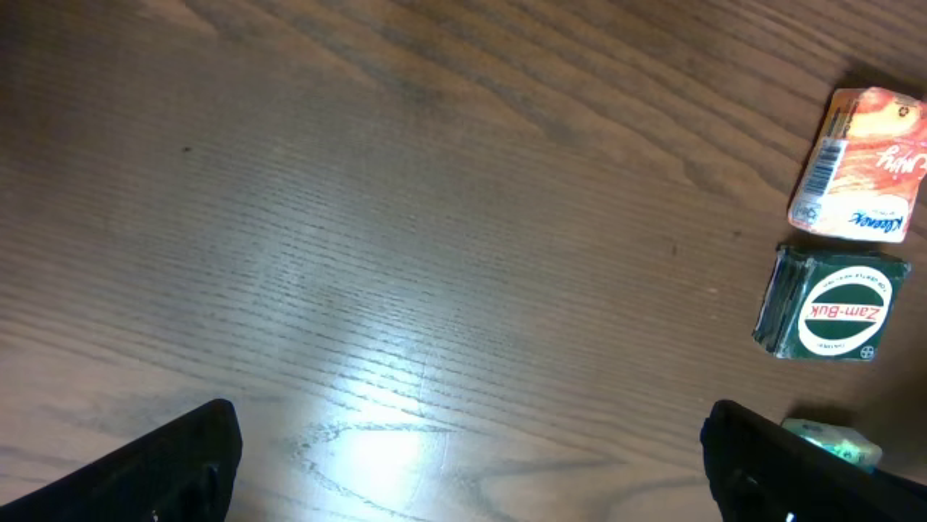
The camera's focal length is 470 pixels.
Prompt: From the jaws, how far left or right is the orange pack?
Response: My estimate is 7.9 in right.

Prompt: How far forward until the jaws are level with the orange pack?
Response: Around 6.3 in forward.

